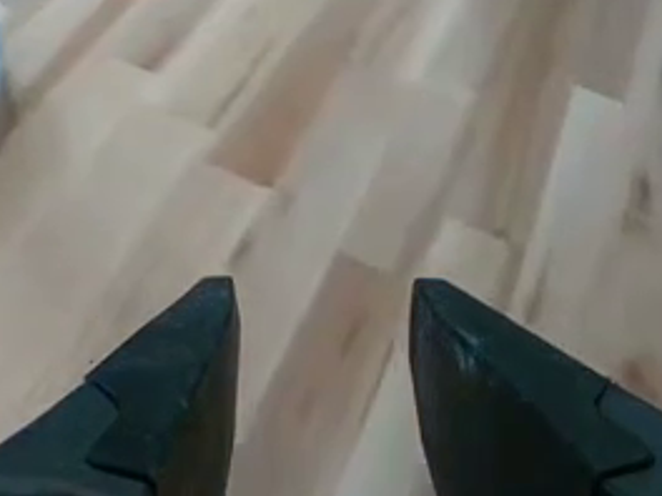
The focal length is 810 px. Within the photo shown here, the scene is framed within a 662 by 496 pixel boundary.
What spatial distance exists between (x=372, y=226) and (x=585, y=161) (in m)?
0.14

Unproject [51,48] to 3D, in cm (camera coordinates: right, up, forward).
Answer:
(-16.2, 11.5, 45.1)

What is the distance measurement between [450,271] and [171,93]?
0.595 feet

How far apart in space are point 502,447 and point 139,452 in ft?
0.11

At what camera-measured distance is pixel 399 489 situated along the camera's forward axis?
343mm

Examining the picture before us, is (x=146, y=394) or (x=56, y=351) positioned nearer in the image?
(x=146, y=394)

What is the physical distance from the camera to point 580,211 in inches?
17.79

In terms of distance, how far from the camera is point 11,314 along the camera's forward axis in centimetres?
35.1

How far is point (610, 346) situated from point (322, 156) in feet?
0.56

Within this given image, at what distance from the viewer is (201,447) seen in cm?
7.4

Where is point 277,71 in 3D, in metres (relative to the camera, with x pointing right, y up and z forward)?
(-0.032, 0.105, 0.473)

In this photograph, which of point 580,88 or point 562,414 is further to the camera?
point 580,88

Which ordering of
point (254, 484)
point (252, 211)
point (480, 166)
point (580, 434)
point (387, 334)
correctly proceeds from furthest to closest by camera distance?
point (480, 166), point (252, 211), point (387, 334), point (254, 484), point (580, 434)

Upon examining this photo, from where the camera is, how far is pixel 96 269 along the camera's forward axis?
37.4 cm

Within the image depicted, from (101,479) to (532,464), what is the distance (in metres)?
0.04

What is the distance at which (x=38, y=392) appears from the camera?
334 millimetres

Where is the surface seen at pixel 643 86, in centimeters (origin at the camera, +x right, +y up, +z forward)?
(19.7, 10.4, 52.8)

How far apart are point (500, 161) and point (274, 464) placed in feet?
0.72

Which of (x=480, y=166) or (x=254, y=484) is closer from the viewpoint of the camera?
(x=254, y=484)

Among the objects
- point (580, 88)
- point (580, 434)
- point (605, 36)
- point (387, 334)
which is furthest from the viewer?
point (605, 36)

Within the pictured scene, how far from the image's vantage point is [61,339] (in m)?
0.35

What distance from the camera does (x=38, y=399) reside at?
33.3 cm

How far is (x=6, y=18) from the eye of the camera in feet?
1.50
